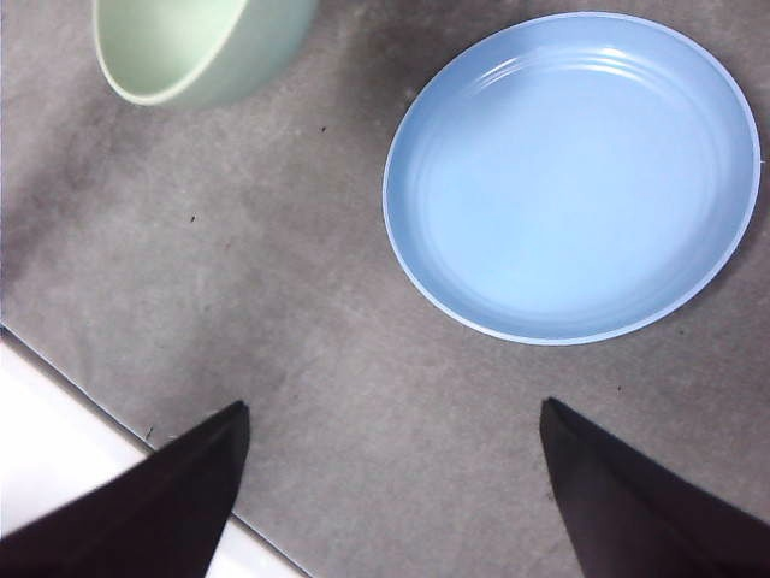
Fingertips: closer than 10 cm to the plate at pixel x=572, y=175?
Answer:
nope
Give me the in-plane correction for aiming the gripper at the bowl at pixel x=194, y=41. Answer in a sentence.
Answer:
To aim the arm at the bowl, jog it 11.1 cm to the left and 9.0 cm up.
How much reach is still needed along the approach axis to get level with the bowl? Answer in a sentence.
Answer:
Along the gripper's pointing direction, the bowl lies ahead of the fingertips by 22.5 cm.
